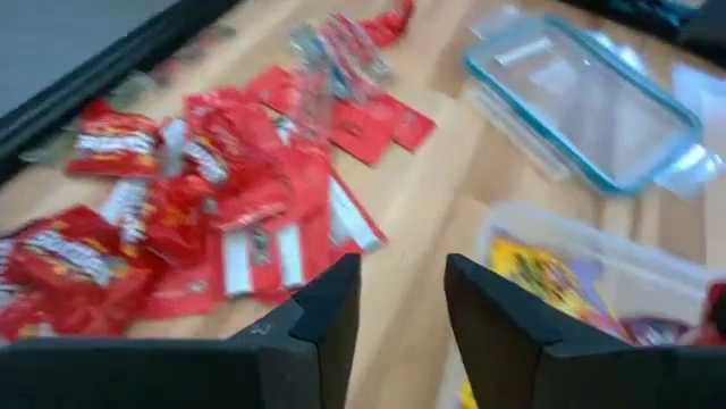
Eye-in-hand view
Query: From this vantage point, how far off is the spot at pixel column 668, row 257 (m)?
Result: 0.323
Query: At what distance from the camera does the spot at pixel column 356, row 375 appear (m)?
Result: 0.244
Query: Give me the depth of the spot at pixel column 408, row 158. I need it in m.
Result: 0.341
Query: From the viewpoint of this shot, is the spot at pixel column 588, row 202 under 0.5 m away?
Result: yep
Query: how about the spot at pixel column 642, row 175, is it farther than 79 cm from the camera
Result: nope
